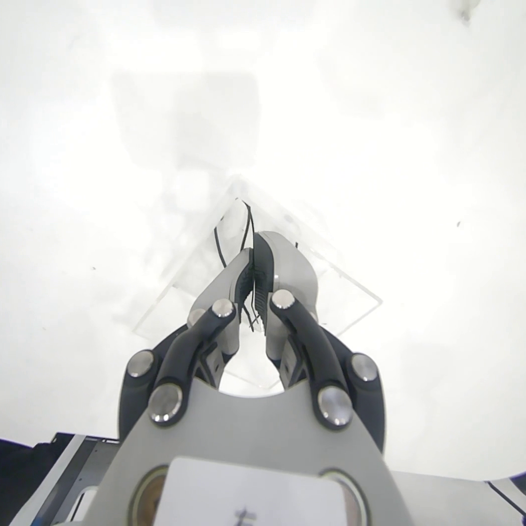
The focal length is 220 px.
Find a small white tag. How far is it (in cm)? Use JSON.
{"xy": [203, 492], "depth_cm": 4.3}
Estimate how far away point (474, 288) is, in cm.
16.3
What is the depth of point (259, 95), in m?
0.104
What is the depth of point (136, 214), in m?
0.129
